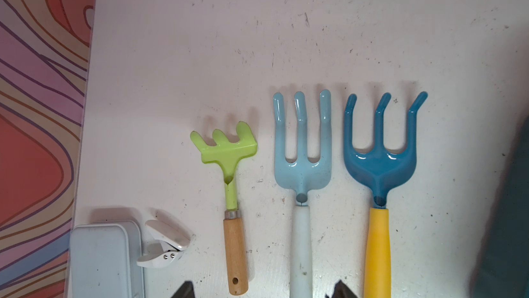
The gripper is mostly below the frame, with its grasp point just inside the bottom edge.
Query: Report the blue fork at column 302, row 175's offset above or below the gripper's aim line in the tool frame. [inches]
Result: down: 0.9in
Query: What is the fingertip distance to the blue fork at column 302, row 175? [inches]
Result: about 6.4in
